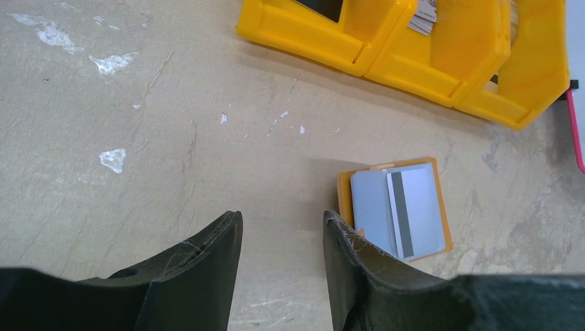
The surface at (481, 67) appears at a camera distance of 11.3 in.
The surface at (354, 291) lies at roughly 2.8 in from the camera.
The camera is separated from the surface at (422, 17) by 13.4 in.
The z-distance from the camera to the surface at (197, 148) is 9.1 in.
